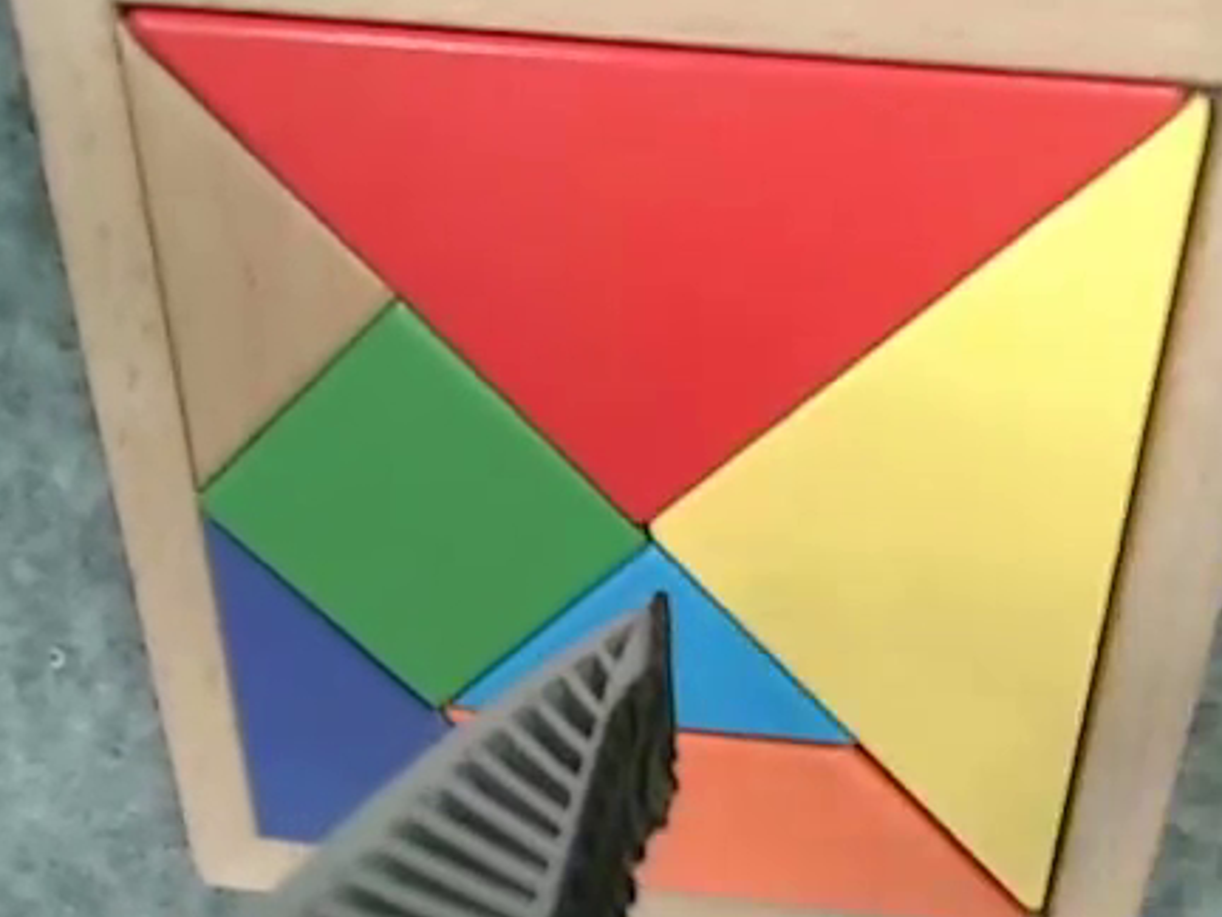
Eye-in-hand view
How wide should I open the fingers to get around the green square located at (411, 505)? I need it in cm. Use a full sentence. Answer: The green square located at (411, 505) is approximately 3.6 cm in width.
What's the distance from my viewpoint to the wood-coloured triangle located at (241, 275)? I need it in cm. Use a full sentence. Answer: The wood-coloured triangle located at (241, 275) is at a depth of 12.9 cm.
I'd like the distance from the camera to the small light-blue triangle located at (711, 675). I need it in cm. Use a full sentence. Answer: The camera sees the small light-blue triangle located at (711, 675) at a depth of 14.6 cm.
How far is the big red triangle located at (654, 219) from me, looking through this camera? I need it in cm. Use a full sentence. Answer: From where the picture was taken, the big red triangle located at (654, 219) is about 12.2 cm away.
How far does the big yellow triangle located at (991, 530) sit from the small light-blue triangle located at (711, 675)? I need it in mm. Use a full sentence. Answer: Taking depth into account, the small light-blue triangle located at (711, 675) and the big yellow triangle located at (991, 530) are 36 mm apart.
